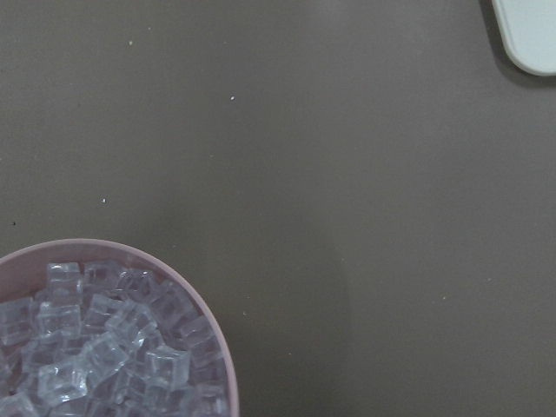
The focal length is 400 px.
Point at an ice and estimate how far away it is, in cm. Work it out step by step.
Pixel: (62, 380)
Endpoints: (38, 389), (86, 373)
Size in pixels = √((86 - 38)² + (389 - 373)²) = 51 px
Physical size ≈ 3.3 cm
Depth = focal length × physical size / size in pixels = 400 × 3.3 / 51 = 25.9 cm
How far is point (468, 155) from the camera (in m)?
0.362
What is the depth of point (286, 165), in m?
0.363
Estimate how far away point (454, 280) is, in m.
0.337
